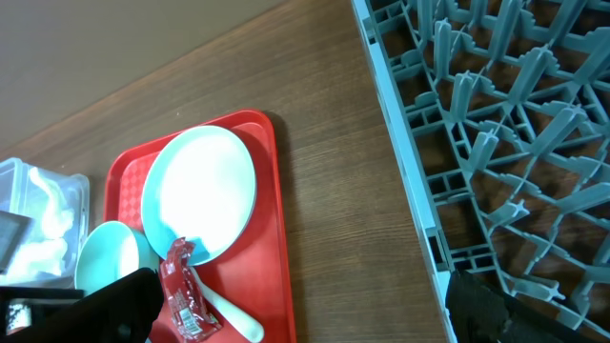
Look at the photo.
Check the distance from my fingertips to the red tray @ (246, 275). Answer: 29.2 cm
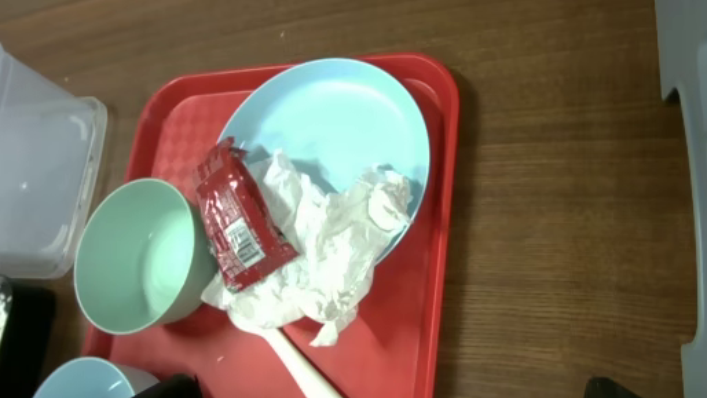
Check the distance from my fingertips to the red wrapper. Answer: 23.7 cm
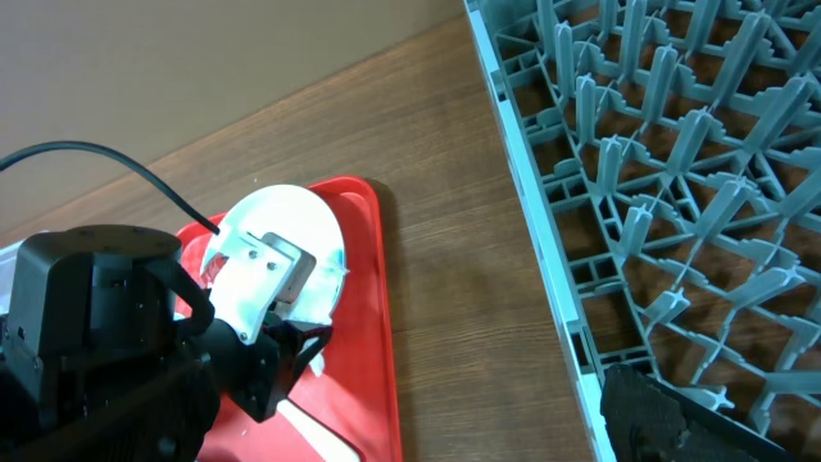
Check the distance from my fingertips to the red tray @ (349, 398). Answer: 30.8 cm
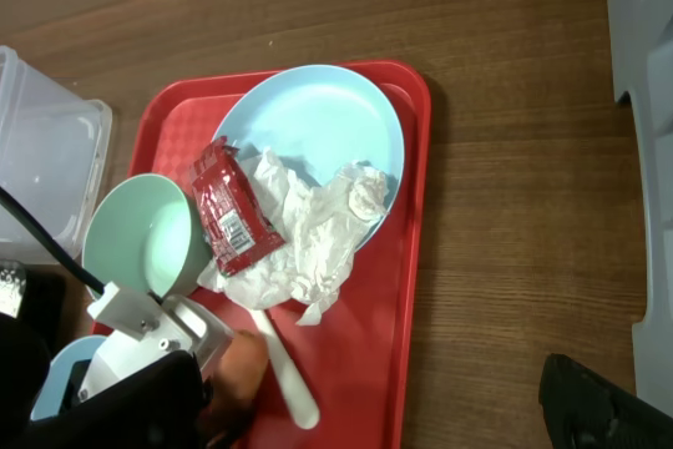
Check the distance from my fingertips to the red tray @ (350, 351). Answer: 21.6 cm
